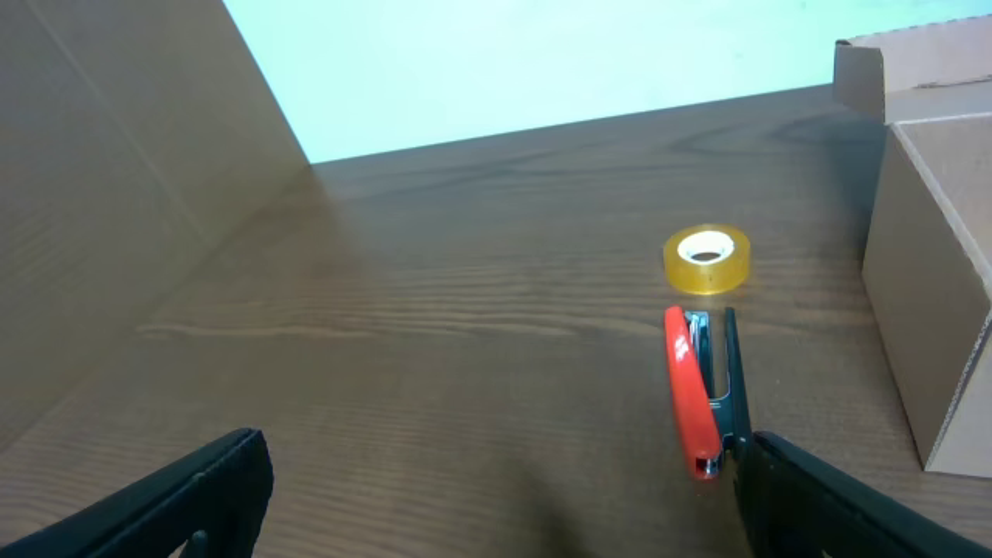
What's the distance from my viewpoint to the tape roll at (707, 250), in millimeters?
Approximately 342 millimeters.

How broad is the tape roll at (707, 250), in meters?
roughly 0.053 meters

